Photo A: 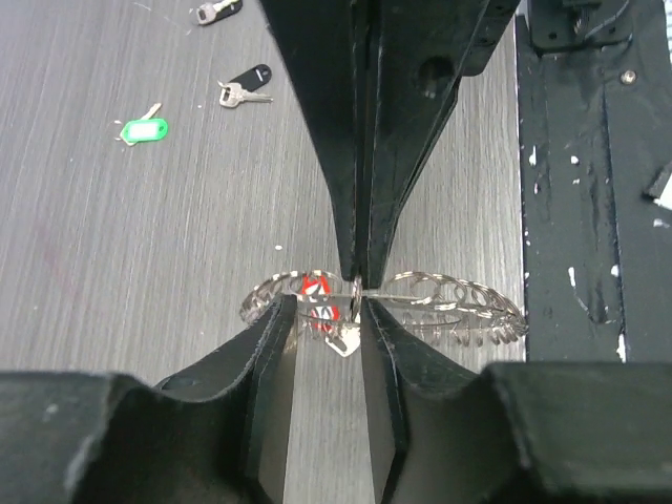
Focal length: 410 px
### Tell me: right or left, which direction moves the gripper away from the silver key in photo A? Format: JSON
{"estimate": "right"}

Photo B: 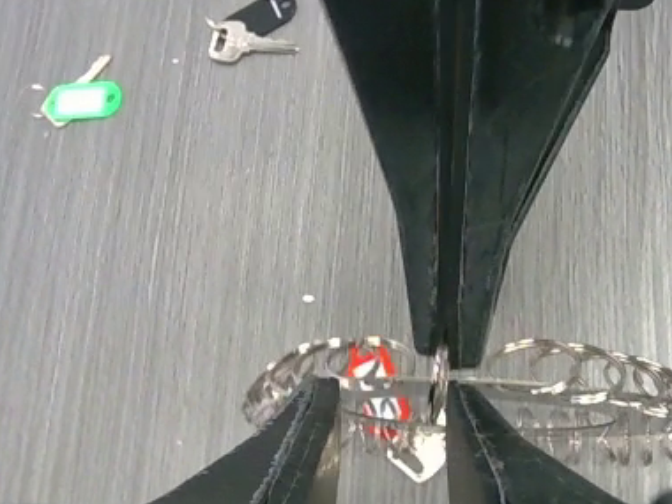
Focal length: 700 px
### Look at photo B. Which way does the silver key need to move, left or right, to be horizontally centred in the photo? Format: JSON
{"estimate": "right"}

